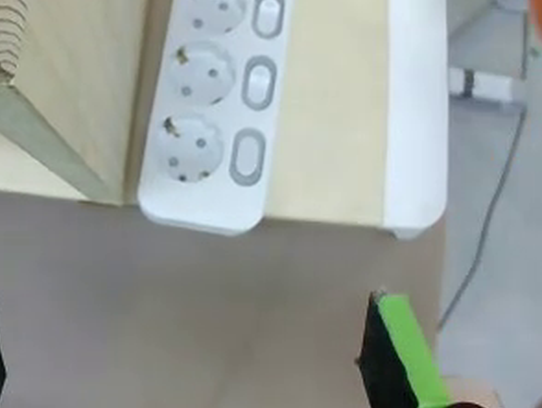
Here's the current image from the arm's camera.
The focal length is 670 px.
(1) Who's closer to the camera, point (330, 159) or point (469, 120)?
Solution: Point (330, 159)
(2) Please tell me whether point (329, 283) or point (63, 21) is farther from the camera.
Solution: Point (329, 283)
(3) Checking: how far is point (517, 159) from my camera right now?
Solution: 56.4 inches
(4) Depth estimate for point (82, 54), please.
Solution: 7.1 inches
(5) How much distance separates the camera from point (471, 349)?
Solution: 54.0 inches
